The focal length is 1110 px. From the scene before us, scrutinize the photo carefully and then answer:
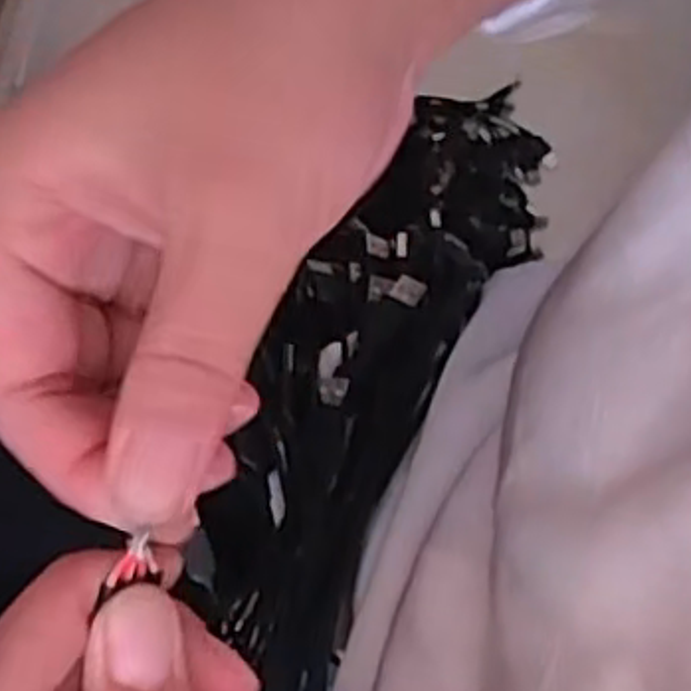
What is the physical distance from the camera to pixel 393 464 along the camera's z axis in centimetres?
44.9

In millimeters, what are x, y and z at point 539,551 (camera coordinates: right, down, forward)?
(47, 51, 279)

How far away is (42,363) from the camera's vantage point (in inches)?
8.14

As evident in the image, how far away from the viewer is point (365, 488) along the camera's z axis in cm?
44.1

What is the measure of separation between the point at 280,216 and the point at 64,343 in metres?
0.05

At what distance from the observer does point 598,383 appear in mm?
279

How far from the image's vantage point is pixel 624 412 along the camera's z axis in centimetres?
27.0

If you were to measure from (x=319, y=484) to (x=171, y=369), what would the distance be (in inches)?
9.75

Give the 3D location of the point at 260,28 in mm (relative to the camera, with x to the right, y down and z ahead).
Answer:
(-16, -57, 200)

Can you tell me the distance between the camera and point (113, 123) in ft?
0.64

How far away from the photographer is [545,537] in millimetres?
279

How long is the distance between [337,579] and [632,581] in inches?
7.31

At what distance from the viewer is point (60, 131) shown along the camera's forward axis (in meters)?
0.20

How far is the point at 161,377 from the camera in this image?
0.640 ft

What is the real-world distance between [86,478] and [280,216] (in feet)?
0.20

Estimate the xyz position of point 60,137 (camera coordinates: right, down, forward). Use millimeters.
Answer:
(-51, -37, 197)
